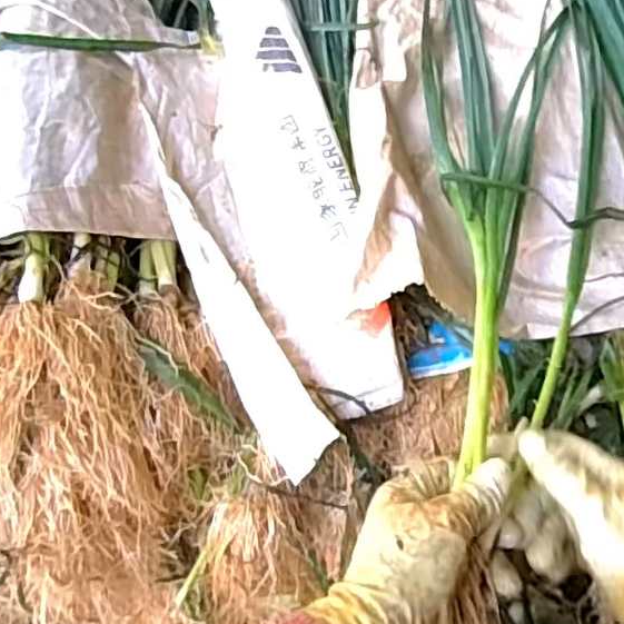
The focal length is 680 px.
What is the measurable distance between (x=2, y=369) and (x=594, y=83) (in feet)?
1.726

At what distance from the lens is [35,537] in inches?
17.69

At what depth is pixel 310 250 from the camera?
53.8cm

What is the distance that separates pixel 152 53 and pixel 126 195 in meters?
0.184

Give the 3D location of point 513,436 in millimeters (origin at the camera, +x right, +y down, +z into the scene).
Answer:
(120, 74, 413)

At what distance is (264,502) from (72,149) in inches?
12.46

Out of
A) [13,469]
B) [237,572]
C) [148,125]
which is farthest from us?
[148,125]

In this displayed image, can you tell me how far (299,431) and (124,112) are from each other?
334mm

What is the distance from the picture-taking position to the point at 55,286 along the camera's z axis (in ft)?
1.582

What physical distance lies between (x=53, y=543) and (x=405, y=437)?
0.254 meters

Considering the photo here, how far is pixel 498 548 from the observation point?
15.50 inches

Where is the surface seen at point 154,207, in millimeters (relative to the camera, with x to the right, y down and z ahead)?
(-130, -87, 552)

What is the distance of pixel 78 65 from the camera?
1.940 ft

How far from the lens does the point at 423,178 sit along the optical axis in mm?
574

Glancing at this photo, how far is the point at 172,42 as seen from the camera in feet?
2.243

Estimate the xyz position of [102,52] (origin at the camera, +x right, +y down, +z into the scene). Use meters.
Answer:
(-0.198, -0.245, 0.622)

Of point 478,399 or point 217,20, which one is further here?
point 217,20

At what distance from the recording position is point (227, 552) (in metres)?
0.489

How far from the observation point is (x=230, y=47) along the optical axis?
2.226ft

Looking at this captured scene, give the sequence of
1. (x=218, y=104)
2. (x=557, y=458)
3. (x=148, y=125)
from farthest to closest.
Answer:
(x=218, y=104) → (x=148, y=125) → (x=557, y=458)

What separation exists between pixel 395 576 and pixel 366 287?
0.200 m

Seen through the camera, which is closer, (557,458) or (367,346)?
(557,458)

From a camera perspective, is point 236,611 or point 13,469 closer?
point 13,469
